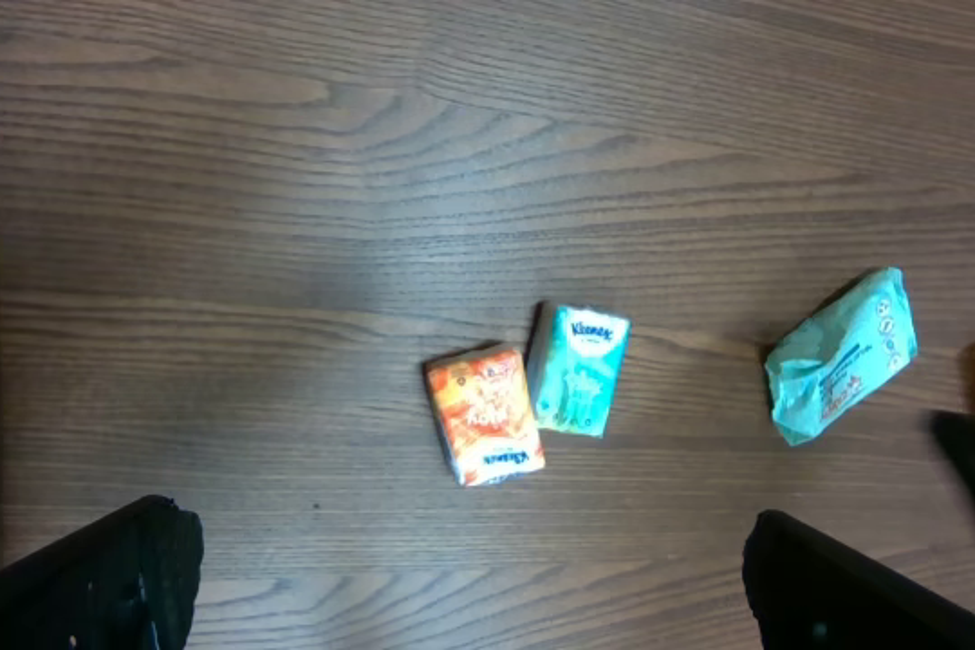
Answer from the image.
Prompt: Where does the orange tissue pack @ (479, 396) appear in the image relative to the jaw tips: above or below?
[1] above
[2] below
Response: 1

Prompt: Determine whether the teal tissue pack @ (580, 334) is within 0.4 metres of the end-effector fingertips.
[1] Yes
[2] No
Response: 1

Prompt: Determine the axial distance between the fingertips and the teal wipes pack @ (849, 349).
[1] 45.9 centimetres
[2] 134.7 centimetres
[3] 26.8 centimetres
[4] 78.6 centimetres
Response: 3

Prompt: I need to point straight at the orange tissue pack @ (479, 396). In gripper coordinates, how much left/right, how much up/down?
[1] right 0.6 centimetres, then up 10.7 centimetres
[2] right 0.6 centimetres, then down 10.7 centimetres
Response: 2

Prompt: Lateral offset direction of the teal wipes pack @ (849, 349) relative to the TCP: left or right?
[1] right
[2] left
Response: 1

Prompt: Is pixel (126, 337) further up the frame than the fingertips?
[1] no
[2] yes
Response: 2

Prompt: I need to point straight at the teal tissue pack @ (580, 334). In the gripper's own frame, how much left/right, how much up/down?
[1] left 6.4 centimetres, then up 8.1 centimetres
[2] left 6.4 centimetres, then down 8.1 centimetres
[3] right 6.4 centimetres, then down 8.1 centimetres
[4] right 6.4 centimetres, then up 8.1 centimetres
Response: 3

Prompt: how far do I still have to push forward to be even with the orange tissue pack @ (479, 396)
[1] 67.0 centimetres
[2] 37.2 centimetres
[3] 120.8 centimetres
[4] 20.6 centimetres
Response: 4

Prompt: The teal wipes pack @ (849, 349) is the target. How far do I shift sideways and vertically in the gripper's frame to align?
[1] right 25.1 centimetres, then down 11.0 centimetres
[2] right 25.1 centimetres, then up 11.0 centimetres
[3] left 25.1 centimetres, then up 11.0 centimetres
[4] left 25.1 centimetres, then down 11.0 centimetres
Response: 1

